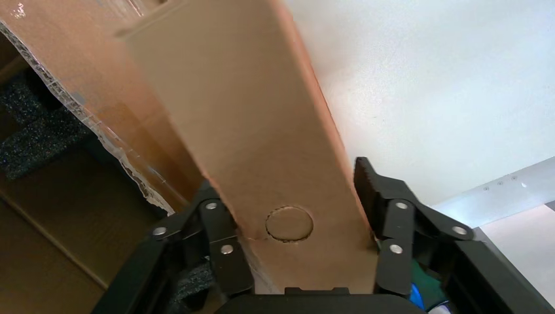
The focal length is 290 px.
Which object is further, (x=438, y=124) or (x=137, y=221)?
(x=137, y=221)

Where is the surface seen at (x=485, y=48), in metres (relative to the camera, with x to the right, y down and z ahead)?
(0.211, -0.114, 0.287)

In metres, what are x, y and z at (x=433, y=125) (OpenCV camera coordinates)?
(0.181, -0.040, 0.331)

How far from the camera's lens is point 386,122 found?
12.89 inches

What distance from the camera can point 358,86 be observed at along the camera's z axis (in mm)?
306

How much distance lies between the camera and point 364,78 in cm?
30.1

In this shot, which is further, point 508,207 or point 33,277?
point 508,207

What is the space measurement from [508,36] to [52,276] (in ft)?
1.907

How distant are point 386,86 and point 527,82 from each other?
0.151 m

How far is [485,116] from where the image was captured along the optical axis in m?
0.324

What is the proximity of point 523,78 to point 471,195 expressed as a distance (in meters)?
0.521

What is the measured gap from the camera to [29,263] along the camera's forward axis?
33.6 cm

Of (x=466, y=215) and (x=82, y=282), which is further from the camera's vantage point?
(x=466, y=215)

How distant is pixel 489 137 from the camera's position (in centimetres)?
33.8

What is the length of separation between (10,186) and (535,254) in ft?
3.160

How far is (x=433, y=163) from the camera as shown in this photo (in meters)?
0.357

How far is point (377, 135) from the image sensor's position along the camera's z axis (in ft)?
1.102
